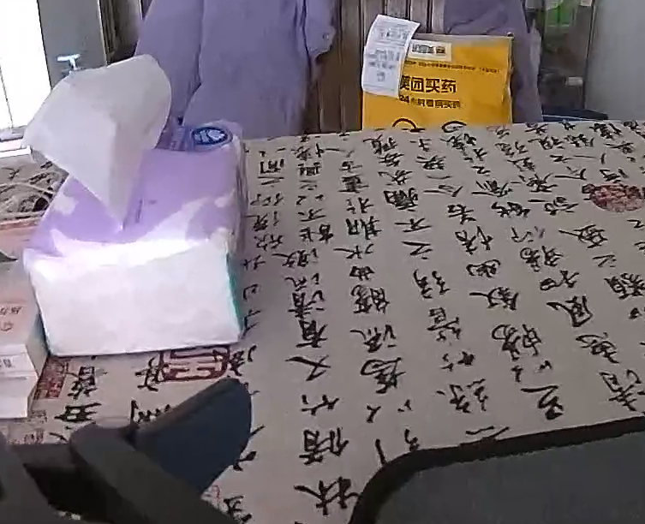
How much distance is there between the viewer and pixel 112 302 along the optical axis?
0.952ft

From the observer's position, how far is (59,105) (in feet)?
0.89

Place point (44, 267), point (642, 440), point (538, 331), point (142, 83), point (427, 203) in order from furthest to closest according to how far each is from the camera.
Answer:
1. point (427, 203)
2. point (142, 83)
3. point (538, 331)
4. point (44, 267)
5. point (642, 440)

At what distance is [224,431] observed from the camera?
123 mm

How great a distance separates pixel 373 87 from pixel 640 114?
3.952 ft

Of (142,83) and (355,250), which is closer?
(142,83)

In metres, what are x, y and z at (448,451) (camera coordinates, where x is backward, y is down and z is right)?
(-0.232, 0.072, 0.046)

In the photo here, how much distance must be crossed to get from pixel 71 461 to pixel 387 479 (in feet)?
0.50

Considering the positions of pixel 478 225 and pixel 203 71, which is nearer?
pixel 478 225

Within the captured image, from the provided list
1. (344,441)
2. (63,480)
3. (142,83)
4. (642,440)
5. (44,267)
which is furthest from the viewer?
(142,83)

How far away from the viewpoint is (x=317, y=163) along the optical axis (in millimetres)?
476

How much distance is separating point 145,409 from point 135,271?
61 millimetres

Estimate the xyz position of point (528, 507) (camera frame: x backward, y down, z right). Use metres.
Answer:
(-0.207, 0.088, 0.070)

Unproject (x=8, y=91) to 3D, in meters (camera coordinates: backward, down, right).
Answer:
(-2.487, -0.701, -1.398)

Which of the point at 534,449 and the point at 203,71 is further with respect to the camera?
the point at 203,71

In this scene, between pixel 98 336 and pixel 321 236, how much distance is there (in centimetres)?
15.2

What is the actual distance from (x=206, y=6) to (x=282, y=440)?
28.32 inches

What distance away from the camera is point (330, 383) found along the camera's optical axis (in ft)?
0.94

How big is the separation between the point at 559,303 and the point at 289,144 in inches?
10.60

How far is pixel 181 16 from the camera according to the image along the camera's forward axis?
833mm

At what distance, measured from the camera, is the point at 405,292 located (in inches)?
13.24

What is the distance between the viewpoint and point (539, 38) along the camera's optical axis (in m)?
1.82

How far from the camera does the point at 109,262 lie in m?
0.28
